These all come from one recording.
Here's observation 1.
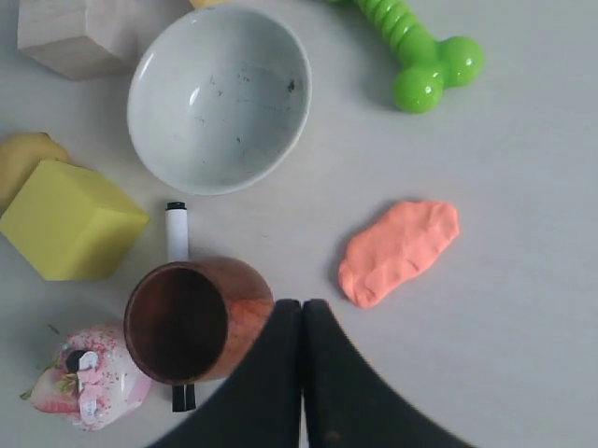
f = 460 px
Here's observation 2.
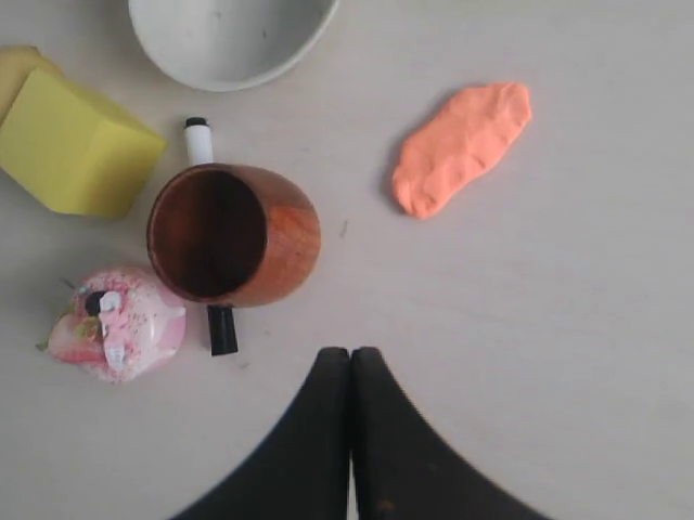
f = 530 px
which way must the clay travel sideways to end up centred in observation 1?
Left.
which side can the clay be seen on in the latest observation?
Right.
